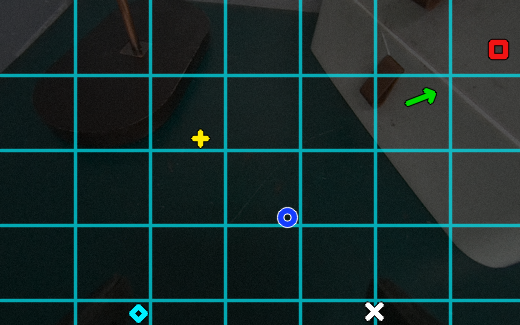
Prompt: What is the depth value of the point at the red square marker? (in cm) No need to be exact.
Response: roughly 13 centimetres

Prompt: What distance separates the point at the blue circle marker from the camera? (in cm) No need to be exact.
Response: roughly 18 centimetres

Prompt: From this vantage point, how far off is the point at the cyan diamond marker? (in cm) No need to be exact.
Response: roughly 14 centimetres

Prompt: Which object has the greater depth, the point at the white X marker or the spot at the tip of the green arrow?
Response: the spot at the tip of the green arrow

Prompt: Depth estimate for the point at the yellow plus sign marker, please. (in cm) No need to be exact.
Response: roughly 21 centimetres

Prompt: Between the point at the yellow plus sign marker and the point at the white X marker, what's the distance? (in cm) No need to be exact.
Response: roughly 17 centimetres

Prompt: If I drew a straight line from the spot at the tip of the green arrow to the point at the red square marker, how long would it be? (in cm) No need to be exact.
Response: roughly 4 centimetres

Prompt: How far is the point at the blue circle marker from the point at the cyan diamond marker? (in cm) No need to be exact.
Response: roughly 11 centimetres

